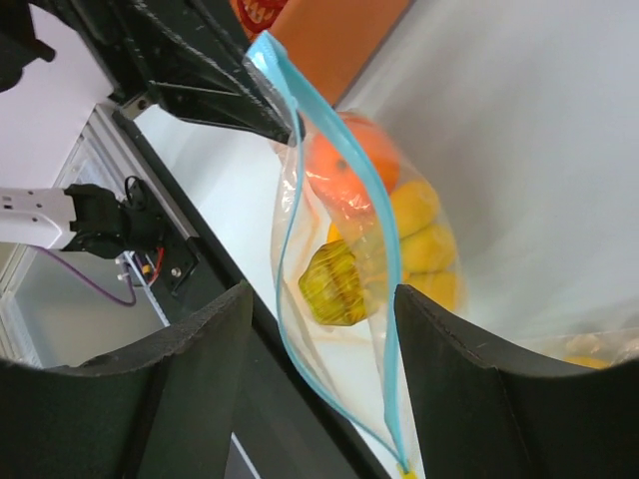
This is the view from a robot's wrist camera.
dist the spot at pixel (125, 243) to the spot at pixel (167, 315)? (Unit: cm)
The 3D distance between the spot at pixel (125, 243) and the spot at pixel (167, 315) comes to 12.3 cm.

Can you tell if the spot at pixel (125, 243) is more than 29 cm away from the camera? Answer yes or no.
yes

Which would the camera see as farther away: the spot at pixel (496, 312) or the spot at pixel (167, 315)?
In terms of distance to the camera, between the spot at pixel (496, 312) and the spot at pixel (167, 315) the larger belongs to the spot at pixel (167, 315).

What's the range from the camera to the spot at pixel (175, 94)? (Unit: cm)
The spot at pixel (175, 94) sits 20.9 cm from the camera.

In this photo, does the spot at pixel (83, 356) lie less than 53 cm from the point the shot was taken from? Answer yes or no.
no

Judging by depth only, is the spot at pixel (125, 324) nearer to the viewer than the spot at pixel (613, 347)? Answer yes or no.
no

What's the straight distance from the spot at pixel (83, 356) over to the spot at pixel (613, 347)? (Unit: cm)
A string stretched from the spot at pixel (83, 356) to the spot at pixel (613, 347) would measure 79.1 cm.

